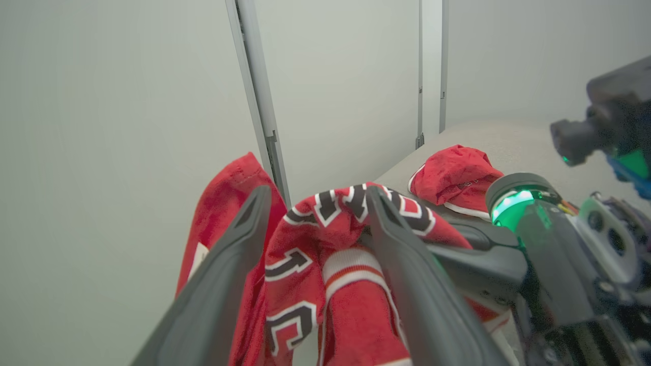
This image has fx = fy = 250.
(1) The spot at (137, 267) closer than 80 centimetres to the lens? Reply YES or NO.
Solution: YES
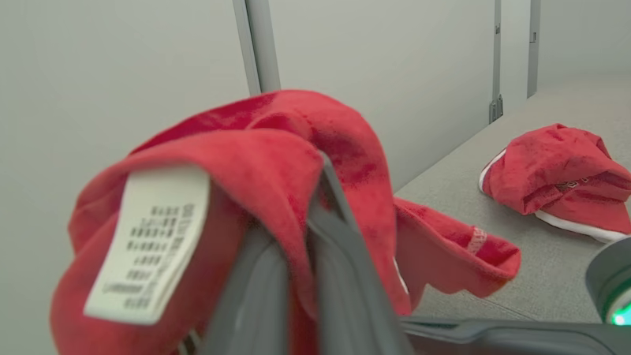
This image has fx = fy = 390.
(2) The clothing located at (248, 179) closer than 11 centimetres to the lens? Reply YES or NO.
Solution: YES
